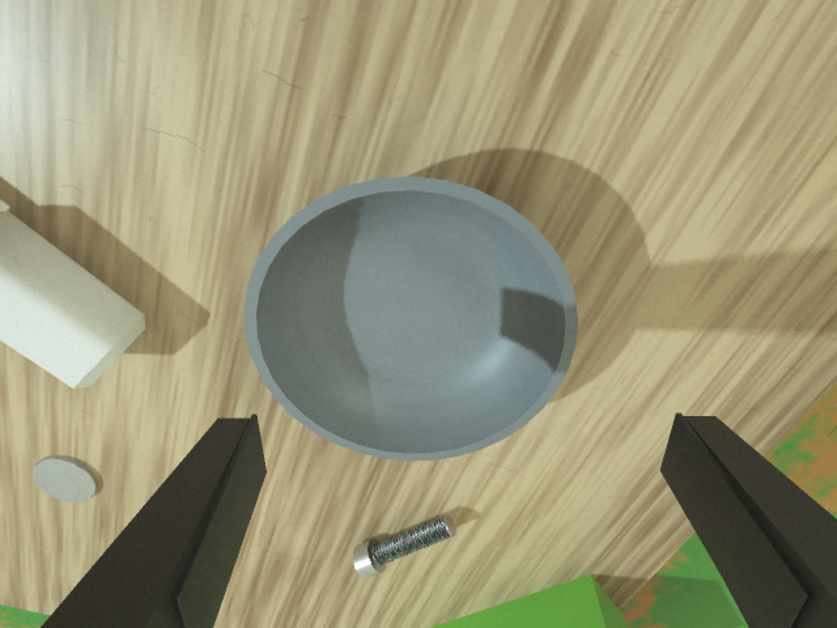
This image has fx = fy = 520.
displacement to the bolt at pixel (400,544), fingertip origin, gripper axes 1.5 cm to the left, 9.4 cm down, 5.3 cm forward
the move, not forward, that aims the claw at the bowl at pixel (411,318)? 1.1 cm to the left, 0.0 cm up
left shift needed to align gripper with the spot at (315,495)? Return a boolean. true
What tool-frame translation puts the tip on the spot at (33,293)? 10.5 cm to the left, 1.4 cm up, 4.0 cm forward
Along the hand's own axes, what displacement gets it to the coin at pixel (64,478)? 13.6 cm to the left, 6.9 cm down, 6.3 cm forward
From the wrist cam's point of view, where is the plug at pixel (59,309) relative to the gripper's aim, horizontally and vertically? 10.0 cm to the left, 0.9 cm up
